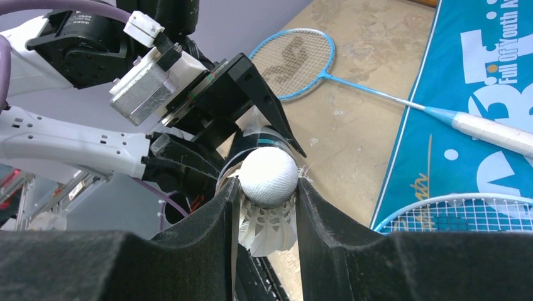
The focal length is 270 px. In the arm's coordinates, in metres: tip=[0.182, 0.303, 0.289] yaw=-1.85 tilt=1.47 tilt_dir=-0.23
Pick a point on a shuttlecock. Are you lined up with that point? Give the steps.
Shuttlecock: pixel (269, 169)
Spot straight below the gripper: (268, 182)
Offset right in the picture ≈ 0.010 m
Offset up in the picture ≈ -0.003 m
Picture right, in the arm's axes = (cos(yaw), sin(yaw)) = (cos(-1.85), sin(-1.85)) = (-0.276, -0.961)
Picture up, in the arm's axes = (-sin(yaw), cos(yaw)) = (0.961, -0.276)
Move = offset right × picture right + offset up × picture up = 0.010 × (-0.276, -0.961) + (-0.003) × (0.961, -0.276) = (-0.006, -0.009) m
Goal = tip + move = (0.182, 0.303) + (-0.006, -0.009) = (0.176, 0.294) m
Distance to move = √((-0.006)² + (-0.009)²) = 0.011 m
Lined up (within 0.02 m)? 0.011 < 0.02, so yes
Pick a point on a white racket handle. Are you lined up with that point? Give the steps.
White racket handle: pixel (508, 137)
Spot straight below the gripper: (268, 182)
Offset right in the picture ≈ 0.186 m
Offset up in the picture ≈ 0.121 m
Picture right, in the arm's axes = (cos(yaw), sin(yaw)) = (cos(-1.85), sin(-1.85)) = (-0.276, -0.961)
Picture up, in the arm's axes = (-sin(yaw), cos(yaw)) = (0.961, -0.276)
Move = offset right × picture right + offset up × picture up = 0.186 × (-0.276, -0.961) + 0.121 × (0.961, -0.276) = (0.065, -0.212) m
Goal = tip + move = (0.182, 0.303) + (0.065, -0.212) = (0.247, 0.091) m
Distance to move = √(0.065² + (-0.212)²) = 0.222 m
Lined up (within 0.02 m)? 0.222 ≥ 0.02, so no
